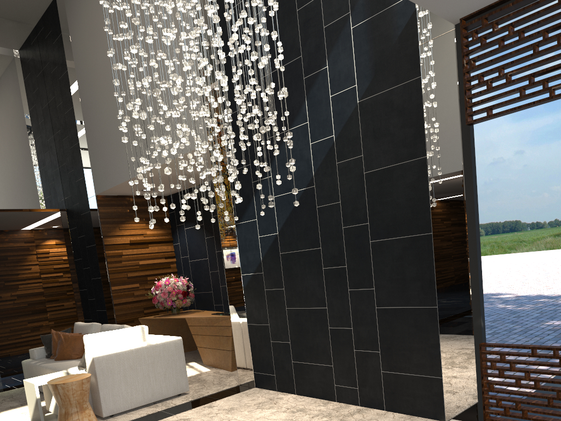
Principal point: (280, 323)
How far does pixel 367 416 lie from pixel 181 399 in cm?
223

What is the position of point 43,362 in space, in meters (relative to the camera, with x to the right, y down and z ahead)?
(-3.18, 0.52, 6.34)

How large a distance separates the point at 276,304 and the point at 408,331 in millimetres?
1569

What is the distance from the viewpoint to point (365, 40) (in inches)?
144

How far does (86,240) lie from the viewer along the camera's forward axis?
8.21 metres

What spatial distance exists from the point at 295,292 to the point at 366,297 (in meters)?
0.86

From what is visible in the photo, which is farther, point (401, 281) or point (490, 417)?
point (401, 281)

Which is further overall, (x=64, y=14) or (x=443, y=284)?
(x=64, y=14)

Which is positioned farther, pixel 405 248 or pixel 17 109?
pixel 17 109

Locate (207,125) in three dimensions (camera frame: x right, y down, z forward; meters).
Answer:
(-0.61, -1.64, 3.91)

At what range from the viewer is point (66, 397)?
4400mm

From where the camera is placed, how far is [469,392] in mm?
3535

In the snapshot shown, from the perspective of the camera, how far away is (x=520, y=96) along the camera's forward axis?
112 inches

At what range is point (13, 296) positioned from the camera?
35.1ft

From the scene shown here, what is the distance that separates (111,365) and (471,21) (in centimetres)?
419

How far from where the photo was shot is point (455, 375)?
3.60m

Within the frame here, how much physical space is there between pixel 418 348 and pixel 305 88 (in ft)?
8.10

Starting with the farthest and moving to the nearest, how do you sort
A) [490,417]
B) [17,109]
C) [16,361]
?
[16,361] → [17,109] → [490,417]

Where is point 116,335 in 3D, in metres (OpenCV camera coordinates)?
(-1.77, 0.12, 5.10)

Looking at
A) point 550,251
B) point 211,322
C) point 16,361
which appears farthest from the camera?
point 16,361

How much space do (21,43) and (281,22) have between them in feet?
20.5

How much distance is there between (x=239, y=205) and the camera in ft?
16.7

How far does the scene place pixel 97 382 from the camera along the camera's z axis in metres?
4.75
